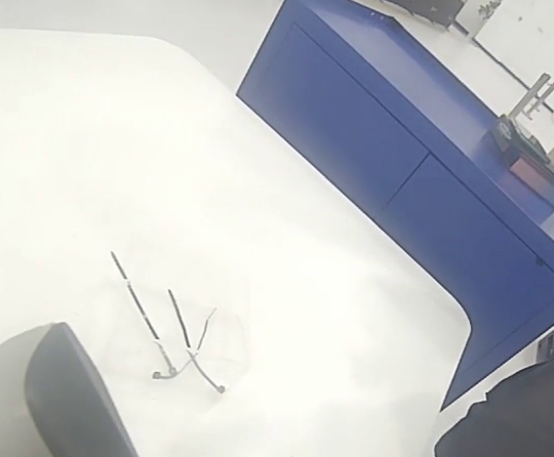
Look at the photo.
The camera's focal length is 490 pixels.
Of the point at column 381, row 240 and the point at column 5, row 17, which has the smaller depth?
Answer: point at column 381, row 240
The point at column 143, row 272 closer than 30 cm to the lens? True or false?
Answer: False
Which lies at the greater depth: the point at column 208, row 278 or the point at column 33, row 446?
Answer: point at column 208, row 278
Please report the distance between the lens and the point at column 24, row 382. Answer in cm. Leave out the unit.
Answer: 8.7
